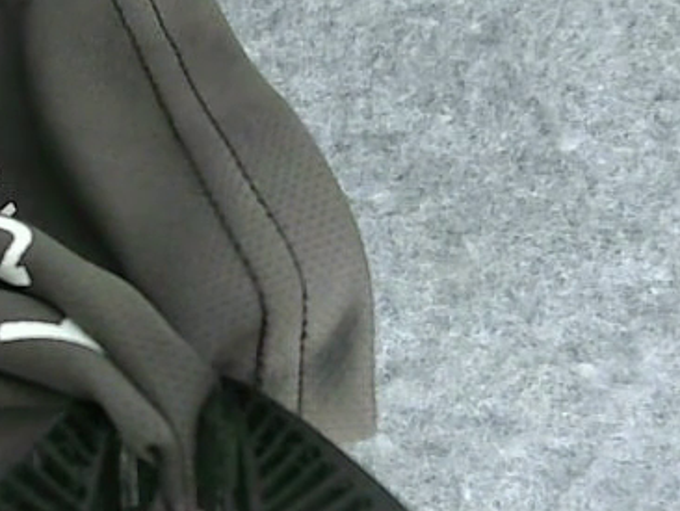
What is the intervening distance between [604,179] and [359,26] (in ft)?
0.206

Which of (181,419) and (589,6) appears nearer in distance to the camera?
(181,419)

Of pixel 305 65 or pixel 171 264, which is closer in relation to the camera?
pixel 171 264

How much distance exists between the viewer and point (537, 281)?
0.615 feet

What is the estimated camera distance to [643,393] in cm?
18.9

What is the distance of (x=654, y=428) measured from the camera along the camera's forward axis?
0.623 feet

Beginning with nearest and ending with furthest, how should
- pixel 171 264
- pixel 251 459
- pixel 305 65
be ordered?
1. pixel 251 459
2. pixel 171 264
3. pixel 305 65

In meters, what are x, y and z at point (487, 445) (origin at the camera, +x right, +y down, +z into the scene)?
(0.033, 0.042, 0.189)

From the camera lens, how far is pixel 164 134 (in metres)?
0.153

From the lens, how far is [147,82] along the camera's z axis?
0.509 feet

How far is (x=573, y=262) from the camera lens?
0.187 metres

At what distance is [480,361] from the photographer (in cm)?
18.8

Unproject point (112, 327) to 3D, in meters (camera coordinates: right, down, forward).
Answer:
(-0.036, 0.012, 0.132)

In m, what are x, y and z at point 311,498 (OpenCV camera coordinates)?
(-0.004, 0.030, 0.103)

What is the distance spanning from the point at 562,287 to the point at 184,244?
8.7 cm

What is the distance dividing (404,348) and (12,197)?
0.292ft

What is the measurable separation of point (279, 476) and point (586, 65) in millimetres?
120

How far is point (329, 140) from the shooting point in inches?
7.26

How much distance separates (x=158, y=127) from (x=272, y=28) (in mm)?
44

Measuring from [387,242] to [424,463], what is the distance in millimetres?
50

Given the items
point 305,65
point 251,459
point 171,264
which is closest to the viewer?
point 251,459

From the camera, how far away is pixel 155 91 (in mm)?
155

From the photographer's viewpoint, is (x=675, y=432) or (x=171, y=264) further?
(x=675, y=432)
